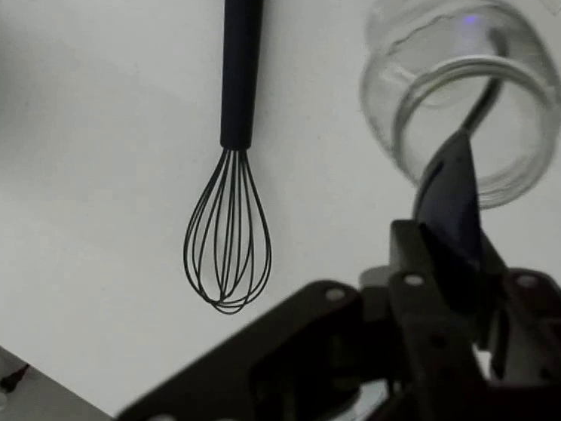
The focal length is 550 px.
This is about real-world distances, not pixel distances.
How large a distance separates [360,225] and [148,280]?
7.71 inches

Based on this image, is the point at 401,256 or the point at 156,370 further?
the point at 156,370

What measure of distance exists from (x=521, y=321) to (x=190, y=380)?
0.215ft

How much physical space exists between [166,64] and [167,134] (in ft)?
0.18

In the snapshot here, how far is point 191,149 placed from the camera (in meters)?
0.43

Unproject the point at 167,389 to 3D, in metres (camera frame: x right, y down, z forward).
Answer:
(-0.018, 0.030, 0.095)

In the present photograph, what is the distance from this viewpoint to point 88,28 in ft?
1.27

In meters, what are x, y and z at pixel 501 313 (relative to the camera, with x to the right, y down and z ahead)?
(0.051, 0.024, 0.124)

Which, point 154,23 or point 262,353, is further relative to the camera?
point 154,23

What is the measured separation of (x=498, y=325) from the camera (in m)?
0.13

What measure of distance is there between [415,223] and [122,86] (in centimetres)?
30.5

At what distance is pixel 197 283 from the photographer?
49.9 centimetres

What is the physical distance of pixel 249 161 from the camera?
42.5cm

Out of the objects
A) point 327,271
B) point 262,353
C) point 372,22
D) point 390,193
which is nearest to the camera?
point 262,353

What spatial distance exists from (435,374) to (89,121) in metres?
0.39

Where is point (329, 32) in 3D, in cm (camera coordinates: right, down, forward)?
(3.3, -11.8, 36.4)

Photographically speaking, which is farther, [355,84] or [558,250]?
[558,250]

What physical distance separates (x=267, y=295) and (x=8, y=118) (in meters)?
0.24

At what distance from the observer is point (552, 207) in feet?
1.33

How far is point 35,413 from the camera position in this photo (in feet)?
3.26

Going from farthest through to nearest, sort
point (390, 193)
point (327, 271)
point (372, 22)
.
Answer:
point (327, 271), point (390, 193), point (372, 22)

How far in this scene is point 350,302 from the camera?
117mm

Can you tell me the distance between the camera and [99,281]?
1.681 ft
